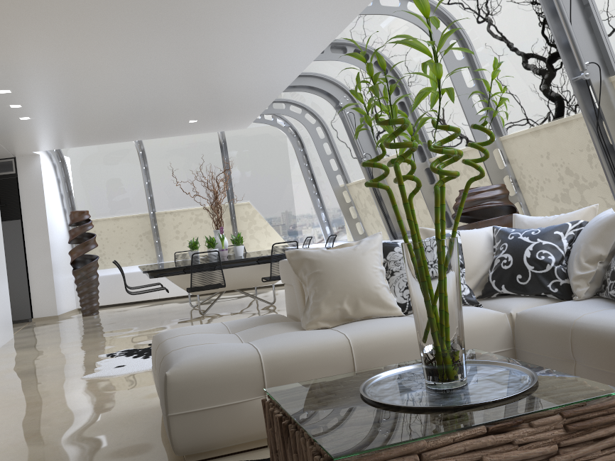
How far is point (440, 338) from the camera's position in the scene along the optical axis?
2171 millimetres

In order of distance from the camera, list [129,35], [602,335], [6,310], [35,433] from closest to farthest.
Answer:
[602,335]
[35,433]
[129,35]
[6,310]

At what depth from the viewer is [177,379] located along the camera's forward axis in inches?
115

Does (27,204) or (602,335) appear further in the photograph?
(27,204)

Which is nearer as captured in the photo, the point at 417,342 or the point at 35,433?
the point at 417,342

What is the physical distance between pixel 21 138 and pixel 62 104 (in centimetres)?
225

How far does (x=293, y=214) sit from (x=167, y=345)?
358 inches

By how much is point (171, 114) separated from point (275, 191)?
3803 mm

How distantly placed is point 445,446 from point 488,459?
0.12 meters

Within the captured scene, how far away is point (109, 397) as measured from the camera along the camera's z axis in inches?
179

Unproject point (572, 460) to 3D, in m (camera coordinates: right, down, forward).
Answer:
(0.78, 0.68, 1.86)

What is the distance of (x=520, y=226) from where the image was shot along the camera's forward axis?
418 cm

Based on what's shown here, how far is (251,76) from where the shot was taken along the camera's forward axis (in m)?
7.40

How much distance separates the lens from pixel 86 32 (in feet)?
17.4

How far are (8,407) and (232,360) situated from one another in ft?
8.27

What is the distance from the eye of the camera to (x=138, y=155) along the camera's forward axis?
12.1m

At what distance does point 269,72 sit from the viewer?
7.30 meters

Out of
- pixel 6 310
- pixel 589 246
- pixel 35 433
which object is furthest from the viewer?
pixel 6 310

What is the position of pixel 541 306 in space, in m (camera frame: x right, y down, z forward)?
(1.23, 0.40, 3.31)

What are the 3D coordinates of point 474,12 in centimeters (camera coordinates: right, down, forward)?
(159, -207, 593)

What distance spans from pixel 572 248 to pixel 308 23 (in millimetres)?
3247

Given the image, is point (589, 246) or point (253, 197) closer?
point (589, 246)

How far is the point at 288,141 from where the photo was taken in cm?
1219
